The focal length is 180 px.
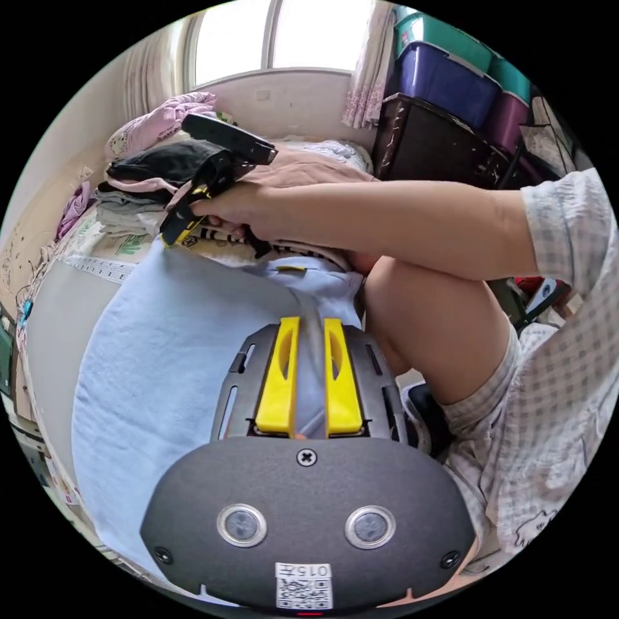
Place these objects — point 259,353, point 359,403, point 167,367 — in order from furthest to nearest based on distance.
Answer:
1. point 167,367
2. point 259,353
3. point 359,403

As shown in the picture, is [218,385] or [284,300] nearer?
[218,385]

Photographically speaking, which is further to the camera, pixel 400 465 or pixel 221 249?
pixel 221 249

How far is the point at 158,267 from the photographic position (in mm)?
201

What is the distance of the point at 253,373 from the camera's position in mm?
80

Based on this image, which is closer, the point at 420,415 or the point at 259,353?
the point at 259,353

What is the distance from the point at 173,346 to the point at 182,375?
0.04m

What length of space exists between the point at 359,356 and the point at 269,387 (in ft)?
0.15

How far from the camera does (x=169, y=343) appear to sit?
0.568ft

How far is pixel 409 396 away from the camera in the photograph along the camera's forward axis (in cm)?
49.3

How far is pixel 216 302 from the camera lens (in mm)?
201

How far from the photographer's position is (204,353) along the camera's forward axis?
0.17m

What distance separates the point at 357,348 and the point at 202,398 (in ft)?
0.54

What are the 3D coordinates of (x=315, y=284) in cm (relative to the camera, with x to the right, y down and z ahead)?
(0.4, -4.0, 23.5)

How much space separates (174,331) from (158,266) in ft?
0.36

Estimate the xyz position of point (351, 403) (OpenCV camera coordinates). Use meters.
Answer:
(0.016, 0.036, 0.067)

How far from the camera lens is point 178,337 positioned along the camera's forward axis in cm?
17.7

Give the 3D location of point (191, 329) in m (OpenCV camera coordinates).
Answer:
(-0.141, 0.017, 0.183)

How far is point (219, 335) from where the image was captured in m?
0.18

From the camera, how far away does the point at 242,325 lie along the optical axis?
19.3cm

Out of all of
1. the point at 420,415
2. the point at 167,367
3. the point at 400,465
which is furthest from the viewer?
the point at 420,415

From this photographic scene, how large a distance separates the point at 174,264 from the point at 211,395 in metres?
0.19

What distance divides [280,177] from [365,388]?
373 millimetres
